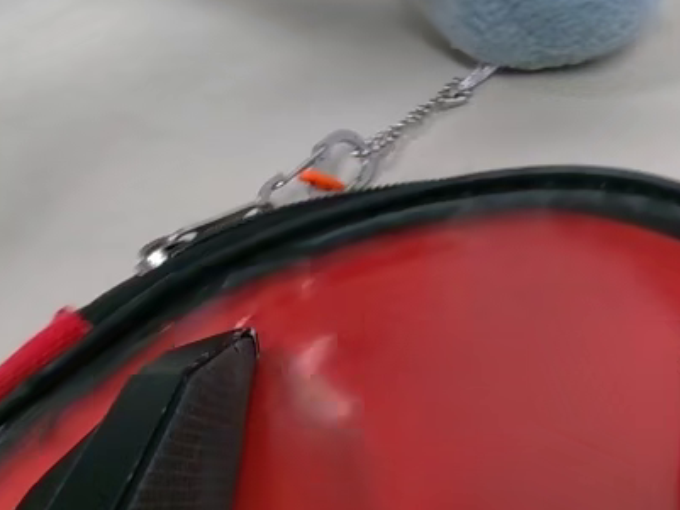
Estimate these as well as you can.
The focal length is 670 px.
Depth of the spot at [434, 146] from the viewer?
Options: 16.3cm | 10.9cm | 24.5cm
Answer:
16.3cm
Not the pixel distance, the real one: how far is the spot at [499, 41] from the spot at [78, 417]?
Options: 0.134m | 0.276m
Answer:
0.134m
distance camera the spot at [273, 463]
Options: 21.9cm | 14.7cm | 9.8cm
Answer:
9.8cm
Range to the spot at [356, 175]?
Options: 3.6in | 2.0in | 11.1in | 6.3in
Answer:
6.3in
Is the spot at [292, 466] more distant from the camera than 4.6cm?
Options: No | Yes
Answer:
Yes
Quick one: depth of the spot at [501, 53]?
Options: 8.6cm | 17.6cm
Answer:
17.6cm
